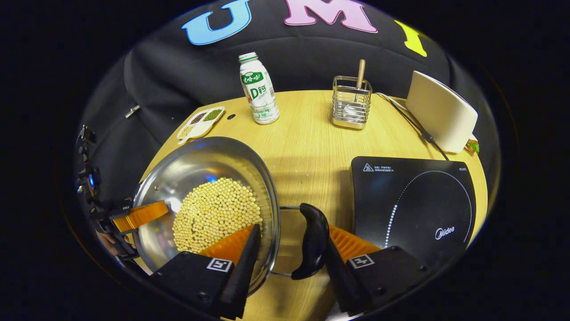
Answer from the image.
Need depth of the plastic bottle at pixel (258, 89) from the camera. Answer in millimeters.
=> 263 mm, roughly.
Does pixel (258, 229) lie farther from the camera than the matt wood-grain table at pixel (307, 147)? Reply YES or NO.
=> NO.
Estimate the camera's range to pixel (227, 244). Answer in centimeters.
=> Looks like 9.5 cm.
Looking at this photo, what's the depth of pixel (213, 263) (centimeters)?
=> Roughly 5.9 cm.
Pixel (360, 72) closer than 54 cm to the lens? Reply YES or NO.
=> YES.
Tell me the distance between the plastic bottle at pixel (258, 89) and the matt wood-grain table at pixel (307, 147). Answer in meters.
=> 0.174 m
